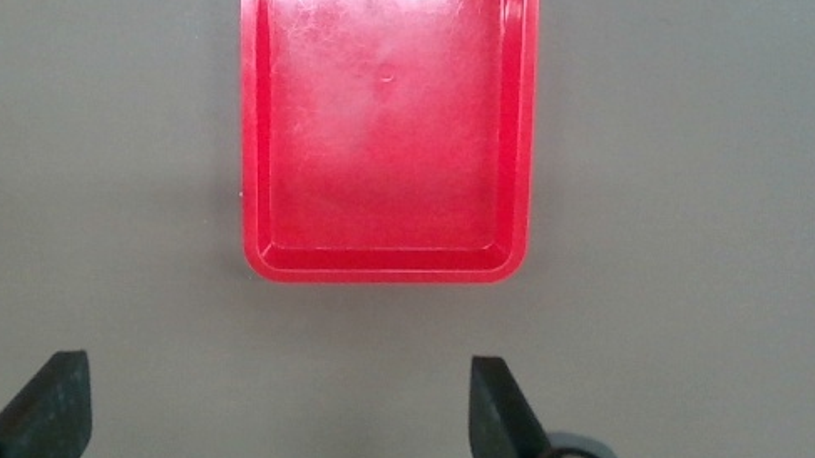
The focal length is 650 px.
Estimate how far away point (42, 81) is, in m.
0.608
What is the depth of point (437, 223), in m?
0.623
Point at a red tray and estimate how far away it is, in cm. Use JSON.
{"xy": [389, 27], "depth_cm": 60.0}
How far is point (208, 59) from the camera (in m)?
0.605
